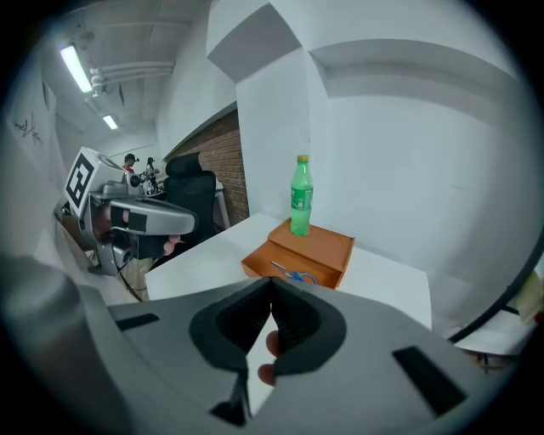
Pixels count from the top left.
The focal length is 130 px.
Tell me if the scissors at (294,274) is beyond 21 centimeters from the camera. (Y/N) Y.
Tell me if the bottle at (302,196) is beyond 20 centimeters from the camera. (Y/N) Y.
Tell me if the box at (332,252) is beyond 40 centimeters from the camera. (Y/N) N.
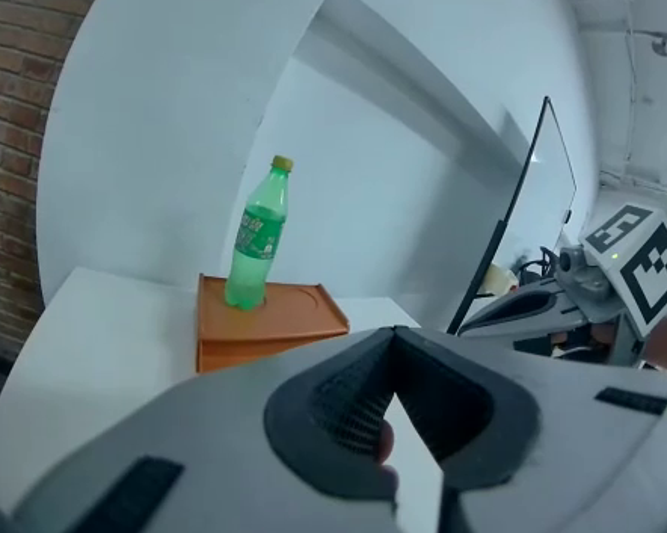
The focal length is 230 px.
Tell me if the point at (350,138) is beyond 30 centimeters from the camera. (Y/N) Y.
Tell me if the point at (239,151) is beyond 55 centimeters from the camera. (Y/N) N.
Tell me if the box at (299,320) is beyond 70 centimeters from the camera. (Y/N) N.
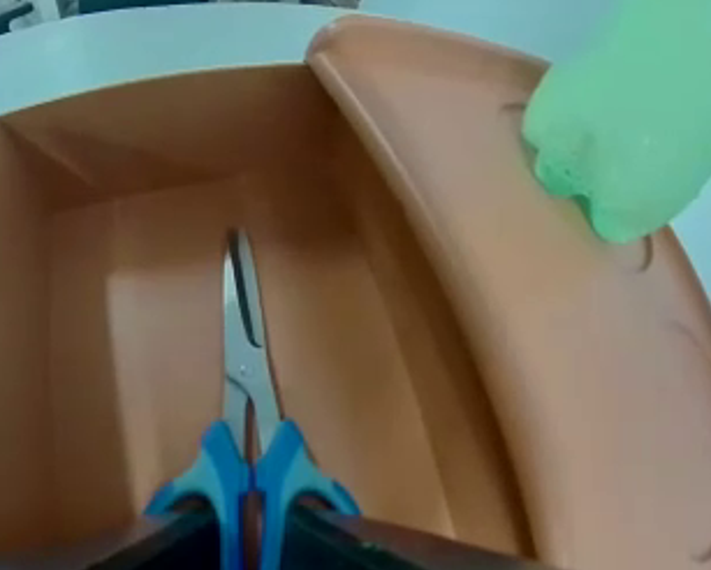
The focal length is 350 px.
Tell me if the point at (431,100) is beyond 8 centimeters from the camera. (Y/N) Y.
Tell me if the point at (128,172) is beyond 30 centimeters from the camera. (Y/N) N.
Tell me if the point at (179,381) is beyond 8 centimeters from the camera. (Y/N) Y.
